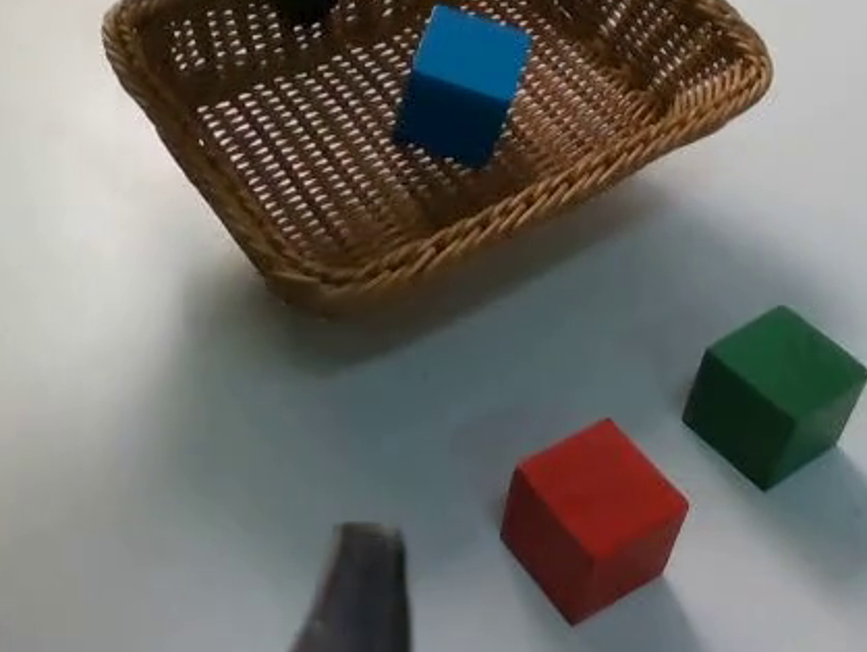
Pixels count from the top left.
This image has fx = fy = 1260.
Operator: Would the NumPy slice img[:, :img.shape[1] // 2] include the part of the wicker basket at (x=276, y=113)?
Robot: yes
Operator: Suppose the arm on whichever side of the frame is closer handles the red cube at (x=594, y=518). Is that the left-side arm?
Robot: no
Operator: If the items were listed from top to bottom as they appear in the image, would the blue cube at (x=469, y=61) come after the red cube at (x=594, y=518)?
Robot: no
Operator: Cropping slivers off the image's lower edge, which object is lost sooner, the blue cube at (x=469, y=61) or the red cube at (x=594, y=518)?
Robot: the red cube
